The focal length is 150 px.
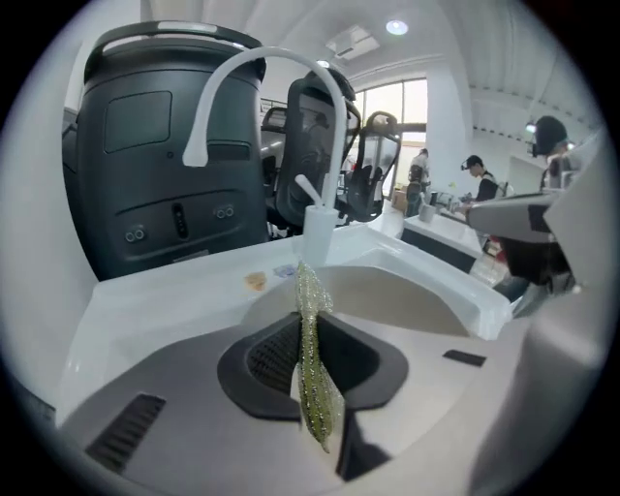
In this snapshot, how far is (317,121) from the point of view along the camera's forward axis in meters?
0.511

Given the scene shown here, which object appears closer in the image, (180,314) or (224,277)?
(180,314)

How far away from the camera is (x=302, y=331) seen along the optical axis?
95 millimetres

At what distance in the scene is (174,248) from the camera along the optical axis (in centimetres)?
28.6

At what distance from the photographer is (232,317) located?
6.90 inches

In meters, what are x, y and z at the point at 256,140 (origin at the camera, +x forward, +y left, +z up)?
(0.367, 0.156, 0.305)

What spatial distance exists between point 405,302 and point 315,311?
0.204m

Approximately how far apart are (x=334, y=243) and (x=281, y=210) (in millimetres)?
364

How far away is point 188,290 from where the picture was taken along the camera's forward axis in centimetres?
18.5

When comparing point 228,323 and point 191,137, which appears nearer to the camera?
point 191,137

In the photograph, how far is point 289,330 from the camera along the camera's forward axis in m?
0.083

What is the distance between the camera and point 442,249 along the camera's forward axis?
535 millimetres

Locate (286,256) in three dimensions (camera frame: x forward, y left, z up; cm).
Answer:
(29.9, 4.7, -2.6)

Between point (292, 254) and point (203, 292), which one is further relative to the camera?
point (292, 254)

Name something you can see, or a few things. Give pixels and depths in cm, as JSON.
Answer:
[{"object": "scrubber", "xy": [312, 373], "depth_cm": 8.3}, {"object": "sink", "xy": [387, 295], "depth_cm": 23.5}]

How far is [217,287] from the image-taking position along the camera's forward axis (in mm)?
207

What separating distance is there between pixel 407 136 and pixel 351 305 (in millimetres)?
6164

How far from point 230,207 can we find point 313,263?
276 millimetres
